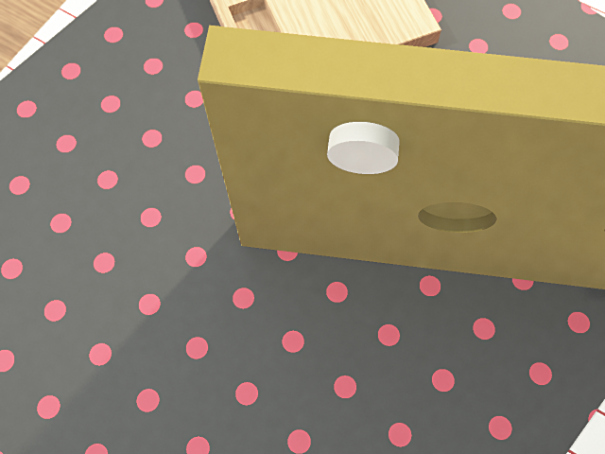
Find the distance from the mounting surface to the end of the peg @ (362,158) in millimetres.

Approximately 7 mm.

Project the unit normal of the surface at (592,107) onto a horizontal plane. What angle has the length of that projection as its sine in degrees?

Approximately 0 deg.

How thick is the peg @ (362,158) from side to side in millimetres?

Approximately 24 mm.

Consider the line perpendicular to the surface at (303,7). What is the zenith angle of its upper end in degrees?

Approximately 0 deg.

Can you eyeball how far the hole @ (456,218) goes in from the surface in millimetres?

Approximately 6 mm.

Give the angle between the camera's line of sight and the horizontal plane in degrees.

Approximately 69 deg.

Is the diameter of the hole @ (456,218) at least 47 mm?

No.

